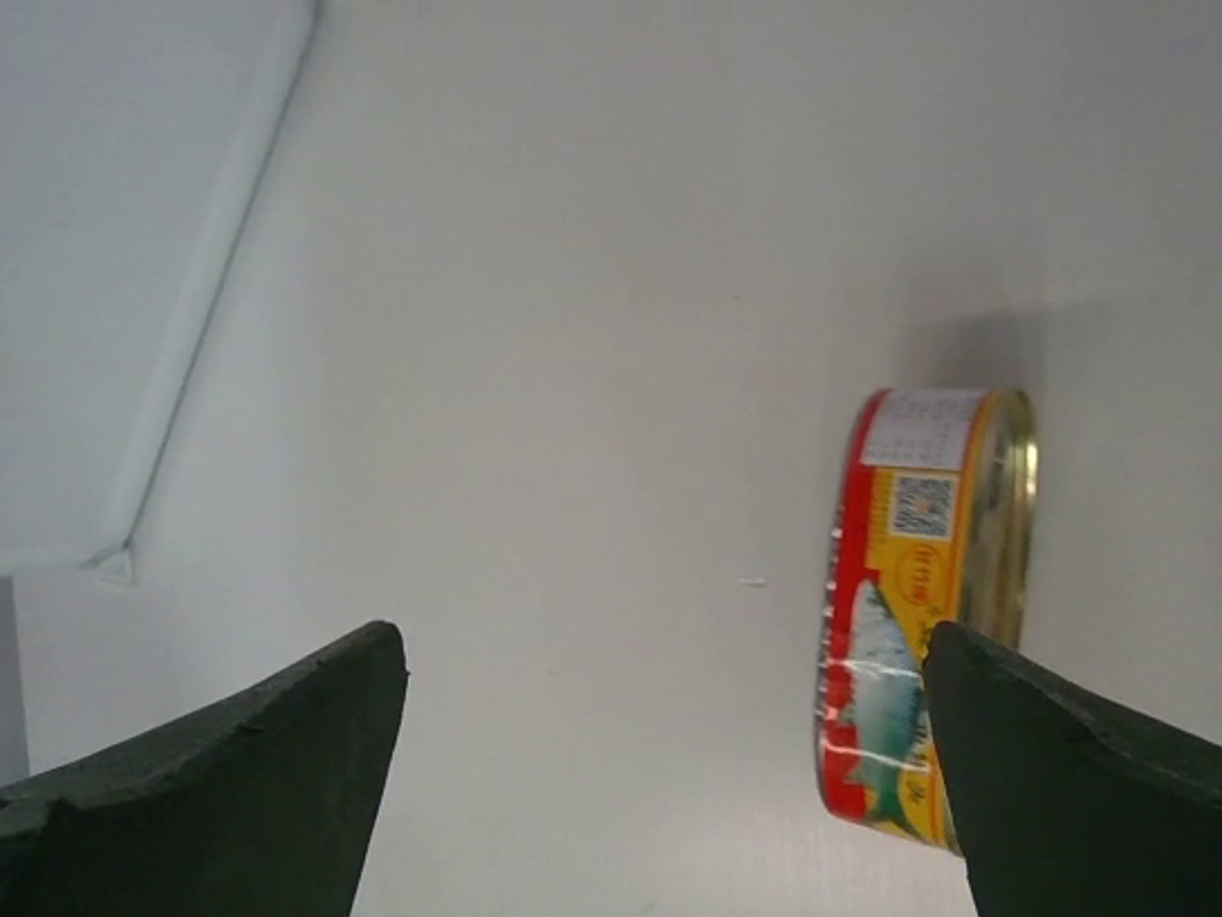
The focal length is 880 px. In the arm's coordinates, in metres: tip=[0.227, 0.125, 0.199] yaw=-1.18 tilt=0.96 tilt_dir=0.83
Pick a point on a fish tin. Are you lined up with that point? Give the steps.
Fish tin: pixel (938, 494)
Where the gripper would land, going straight down: (885, 574)
Error right in the image ≈ 0.015 m
Error up in the image ≈ 0.023 m
Image right, in the arm's axes = (cos(yaw), sin(yaw)) = (cos(-1.18), sin(-1.18)) = (0.381, -0.925)
Image up, in the arm's axes = (-sin(yaw), cos(yaw)) = (0.925, 0.381)
Move = error right × image right + error up × image up = 0.015 × (0.381, -0.925) + 0.023 × (0.925, 0.381) = (0.027, -0.005) m
Goal = tip + move = (0.227, 0.125) + (0.027, -0.005) = (0.254, 0.120) m
Distance to move = √(0.027² + (-0.005)²) = 0.027 m
Lined up (within 0.02 m)? 0.027 ≥ 0.02, so no
